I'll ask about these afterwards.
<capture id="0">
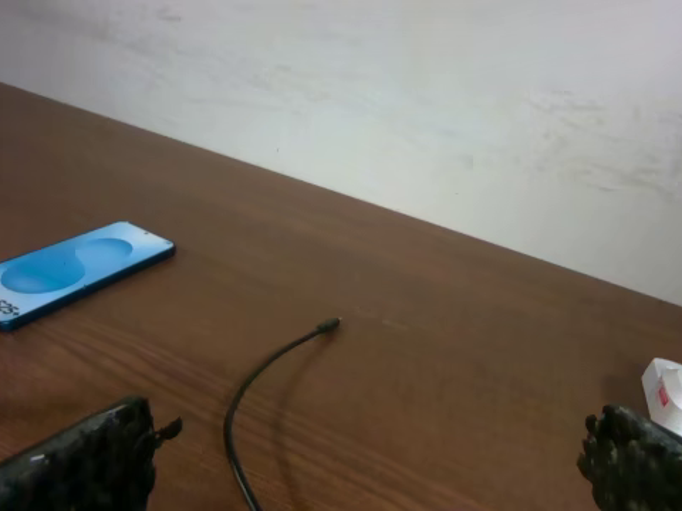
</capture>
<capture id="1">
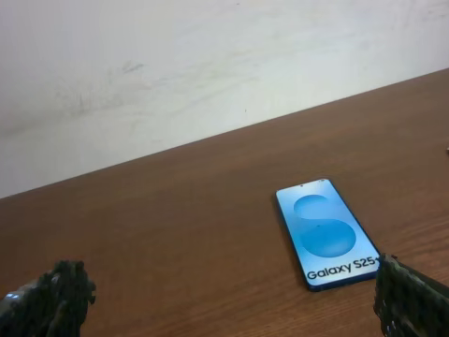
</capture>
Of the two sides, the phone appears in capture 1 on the right.
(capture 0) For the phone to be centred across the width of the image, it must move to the right.
